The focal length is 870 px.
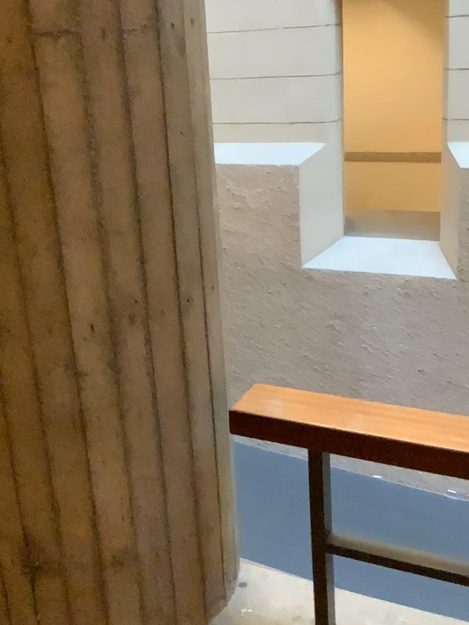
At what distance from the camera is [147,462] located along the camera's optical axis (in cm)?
144

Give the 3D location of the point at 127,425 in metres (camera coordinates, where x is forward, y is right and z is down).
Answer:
(1.40, -0.17, 0.18)

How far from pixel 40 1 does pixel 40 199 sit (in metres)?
0.27

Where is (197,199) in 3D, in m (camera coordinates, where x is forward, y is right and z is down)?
(1.37, -0.06, -0.18)

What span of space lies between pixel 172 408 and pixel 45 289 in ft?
1.00

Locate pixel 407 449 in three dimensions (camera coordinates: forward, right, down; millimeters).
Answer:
(1346, 258, 206)

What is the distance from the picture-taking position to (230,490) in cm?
167

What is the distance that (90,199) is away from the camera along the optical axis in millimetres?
1265

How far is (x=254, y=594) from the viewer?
1.69m

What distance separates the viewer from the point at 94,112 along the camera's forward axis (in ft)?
4.03

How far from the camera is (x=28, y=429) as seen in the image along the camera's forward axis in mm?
1383

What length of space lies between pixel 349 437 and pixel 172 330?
0.32 m

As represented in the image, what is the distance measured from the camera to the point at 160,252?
1350 millimetres

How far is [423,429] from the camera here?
136 centimetres

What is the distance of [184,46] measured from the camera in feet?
4.21
